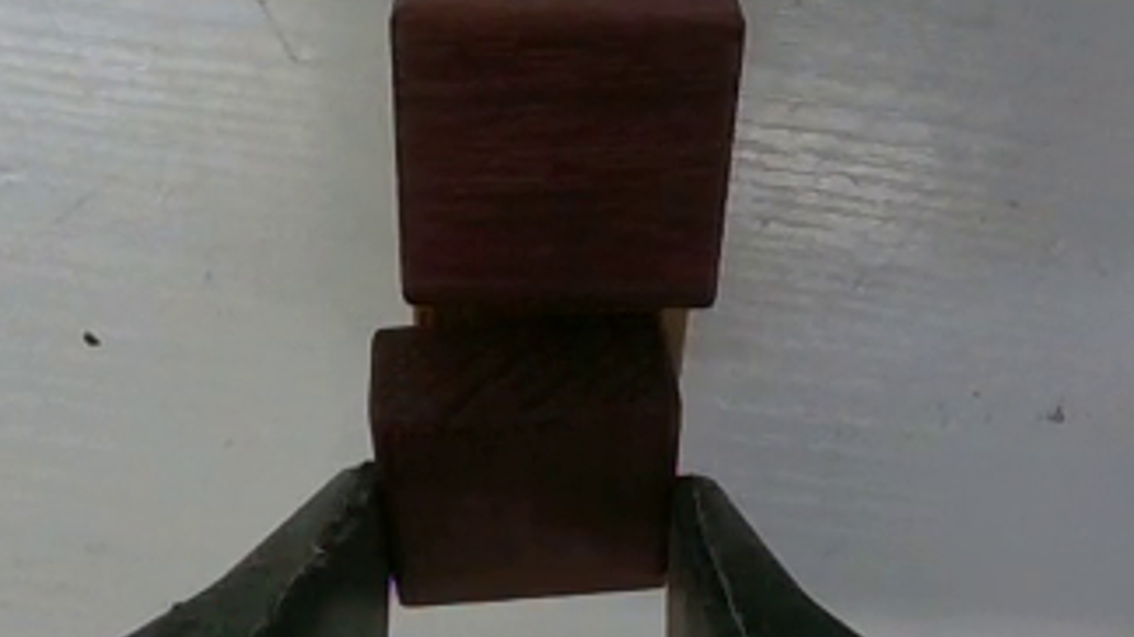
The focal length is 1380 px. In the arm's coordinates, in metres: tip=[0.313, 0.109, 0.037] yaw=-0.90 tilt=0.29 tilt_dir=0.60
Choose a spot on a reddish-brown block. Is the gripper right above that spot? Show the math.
Reddish-brown block: at (523, 435)
Going straight down, the gripper lands at: (526, 505)
Gap right in the picture ~ 0.000 m
Gap up in the picture ~ 0.015 m
Picture right, in the arm's axes = (cos(yaw), sin(yaw)) = (cos(-0.90), sin(-0.90)) = (0.622, -0.783)
Picture up, in the arm's axes = (-sin(yaw), cos(yaw)) = (0.783, 0.622)
Move = gap right * picture right + gap up * picture up = 0.000 * (0.622, -0.783) + 0.015 * (0.783, 0.622) = (0.012, 0.009) m
Target = tip + move = (0.313, 0.109) + (0.012, 0.009) = (0.325, 0.118) m
Length of the move = sqrt(0.012**2 + 0.009**2) = 0.015 m
Lined up (within 0.02 m)? 0.015 < 0.02, so yes
